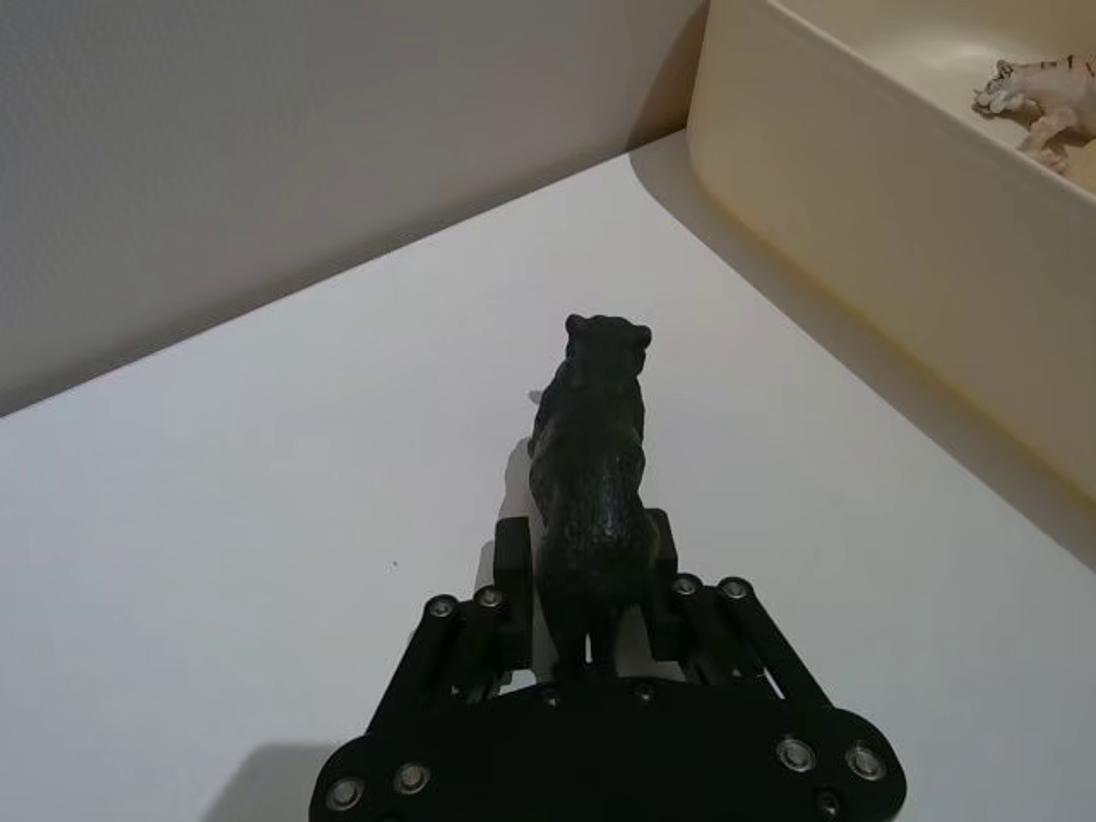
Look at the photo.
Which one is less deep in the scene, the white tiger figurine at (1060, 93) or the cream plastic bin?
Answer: the cream plastic bin
